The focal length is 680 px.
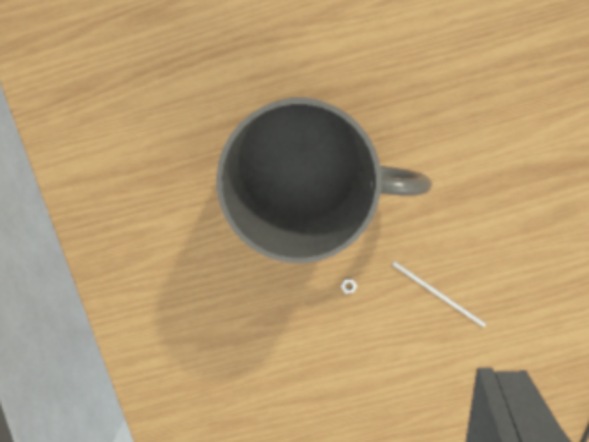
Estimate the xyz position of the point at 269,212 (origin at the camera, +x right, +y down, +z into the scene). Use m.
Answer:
(-0.017, -0.006, 0.480)

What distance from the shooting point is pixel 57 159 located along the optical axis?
0.478 meters

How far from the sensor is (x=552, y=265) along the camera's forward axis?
491 millimetres

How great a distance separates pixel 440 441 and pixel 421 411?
3.0cm

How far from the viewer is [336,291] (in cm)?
49.5

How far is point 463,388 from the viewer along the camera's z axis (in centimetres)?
50.9

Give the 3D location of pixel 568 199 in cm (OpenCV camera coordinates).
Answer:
(19.5, -1.5, 48.2)

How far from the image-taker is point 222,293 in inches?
19.52

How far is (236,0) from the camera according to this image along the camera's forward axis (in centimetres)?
45.8

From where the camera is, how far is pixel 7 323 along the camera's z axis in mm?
1001

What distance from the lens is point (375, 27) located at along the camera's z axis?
0.461 m

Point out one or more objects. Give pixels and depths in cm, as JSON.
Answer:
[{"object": "mug", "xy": [305, 180], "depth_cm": 47.6}]
